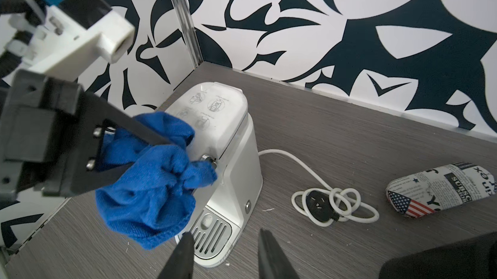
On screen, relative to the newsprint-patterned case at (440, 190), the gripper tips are lower.
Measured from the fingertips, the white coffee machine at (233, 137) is 15.3 centimetres away.
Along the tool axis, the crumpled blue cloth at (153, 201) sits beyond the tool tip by 5.1 centimetres.
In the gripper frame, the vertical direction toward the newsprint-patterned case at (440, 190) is down.
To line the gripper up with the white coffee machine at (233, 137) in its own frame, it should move 0.1 centimetres right and 3.3 centimetres down.
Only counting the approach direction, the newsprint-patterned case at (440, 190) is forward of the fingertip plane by 19.0 centimetres.
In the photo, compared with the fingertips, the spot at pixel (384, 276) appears lower.
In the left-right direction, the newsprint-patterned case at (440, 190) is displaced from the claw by 34.4 centimetres right.
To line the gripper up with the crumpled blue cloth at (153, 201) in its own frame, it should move 6.0 centimetres left and 3.1 centimetres down.
